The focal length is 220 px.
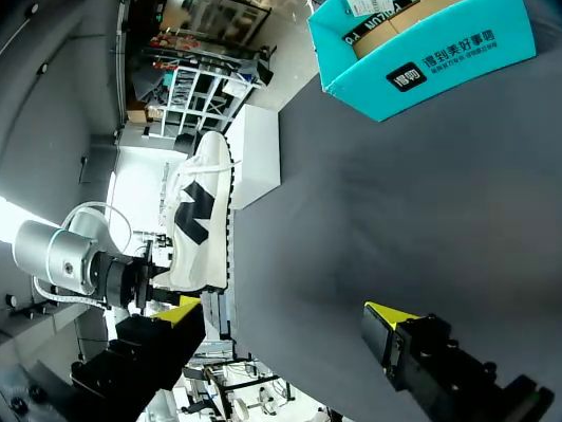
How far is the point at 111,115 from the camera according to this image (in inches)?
134.56

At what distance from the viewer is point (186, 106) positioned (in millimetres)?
3549

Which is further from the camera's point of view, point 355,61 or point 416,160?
point 355,61

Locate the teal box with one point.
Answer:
(422, 39)

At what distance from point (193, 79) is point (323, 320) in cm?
373.7

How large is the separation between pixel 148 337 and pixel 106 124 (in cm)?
533.6

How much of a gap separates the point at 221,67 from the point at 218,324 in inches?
130.54

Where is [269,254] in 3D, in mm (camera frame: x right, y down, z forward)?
(-39, 151, 762)

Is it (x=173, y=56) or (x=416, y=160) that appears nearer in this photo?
(x=416, y=160)

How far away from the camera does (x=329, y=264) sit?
50.5 cm

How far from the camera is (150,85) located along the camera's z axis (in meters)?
2.625

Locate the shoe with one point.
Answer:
(200, 220)

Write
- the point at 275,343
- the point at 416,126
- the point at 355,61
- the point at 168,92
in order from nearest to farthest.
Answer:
the point at 416,126, the point at 355,61, the point at 275,343, the point at 168,92

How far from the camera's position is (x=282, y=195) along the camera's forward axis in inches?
28.46

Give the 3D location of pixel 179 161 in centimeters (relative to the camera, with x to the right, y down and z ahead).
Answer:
(-236.9, -118.4, 470.6)

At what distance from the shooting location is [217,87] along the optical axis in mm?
3650

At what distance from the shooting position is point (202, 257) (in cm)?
31.8

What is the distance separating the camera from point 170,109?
11.358 feet

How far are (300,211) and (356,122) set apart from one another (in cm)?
28.9
